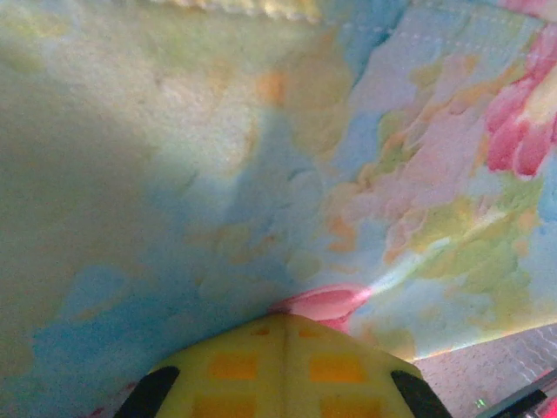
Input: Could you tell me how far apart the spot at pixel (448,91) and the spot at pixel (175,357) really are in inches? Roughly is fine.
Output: roughly 3 inches
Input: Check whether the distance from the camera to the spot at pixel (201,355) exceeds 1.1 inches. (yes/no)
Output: Yes.
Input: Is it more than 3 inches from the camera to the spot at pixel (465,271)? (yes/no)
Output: Yes.
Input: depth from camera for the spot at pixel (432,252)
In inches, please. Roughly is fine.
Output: Close to 4 inches.
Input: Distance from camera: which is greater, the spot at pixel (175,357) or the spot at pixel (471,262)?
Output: The spot at pixel (471,262) is further away.
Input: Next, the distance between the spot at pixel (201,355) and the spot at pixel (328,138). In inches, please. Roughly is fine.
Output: Best guess: 2 inches.
